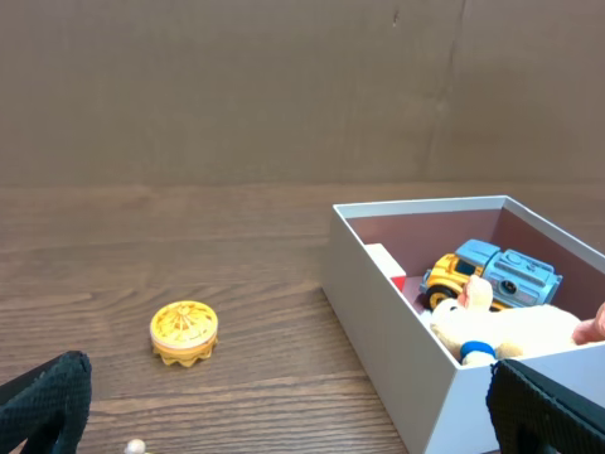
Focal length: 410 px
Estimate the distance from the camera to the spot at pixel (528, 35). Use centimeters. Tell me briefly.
Estimated at 60.1 centimetres.
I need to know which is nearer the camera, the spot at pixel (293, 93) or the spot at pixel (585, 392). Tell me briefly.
That's the spot at pixel (585, 392).
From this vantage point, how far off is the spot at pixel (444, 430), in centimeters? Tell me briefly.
Looks like 23.7 centimetres.
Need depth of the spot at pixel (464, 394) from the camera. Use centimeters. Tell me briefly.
Maybe 22.2 centimetres.
